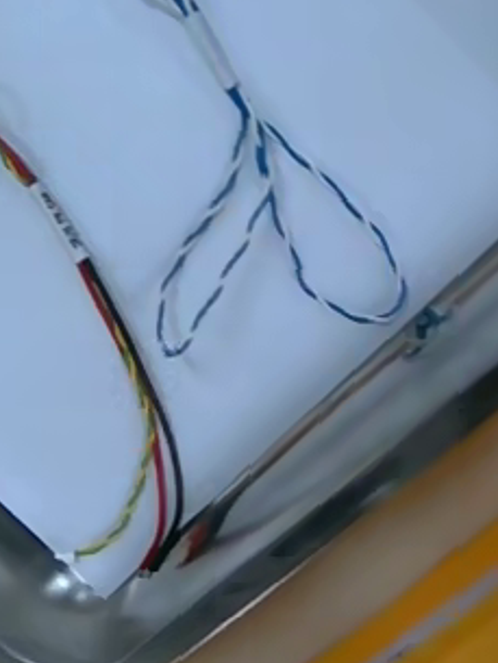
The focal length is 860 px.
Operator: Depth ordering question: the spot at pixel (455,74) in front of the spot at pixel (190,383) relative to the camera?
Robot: Yes
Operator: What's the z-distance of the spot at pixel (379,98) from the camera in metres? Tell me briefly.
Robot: Approximately 0.210 m.
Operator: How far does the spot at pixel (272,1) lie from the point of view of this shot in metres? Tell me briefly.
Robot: Somewhere near 0.206 m.
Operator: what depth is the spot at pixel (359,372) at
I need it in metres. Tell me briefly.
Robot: Roughly 0.232 m from the viewpoint.
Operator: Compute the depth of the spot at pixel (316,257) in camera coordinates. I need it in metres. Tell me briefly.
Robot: Looks like 0.225 m.
